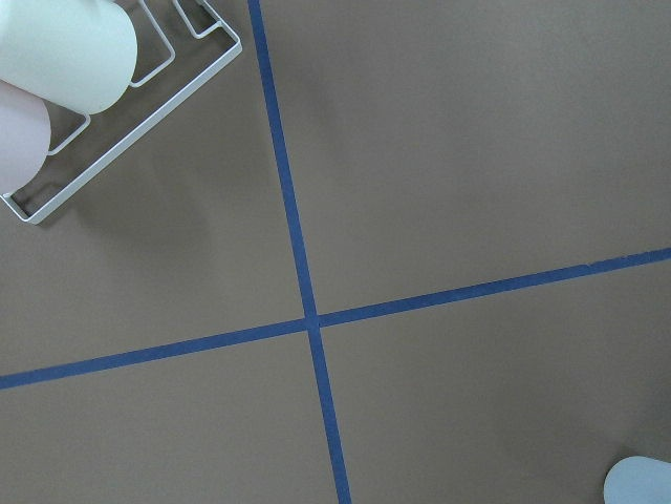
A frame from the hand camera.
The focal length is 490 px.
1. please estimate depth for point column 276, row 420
about 38.4cm
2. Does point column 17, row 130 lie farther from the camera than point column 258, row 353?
nope
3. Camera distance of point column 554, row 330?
about 39.9cm
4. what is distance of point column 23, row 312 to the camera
about 38.6cm
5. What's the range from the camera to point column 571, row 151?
about 41.6cm
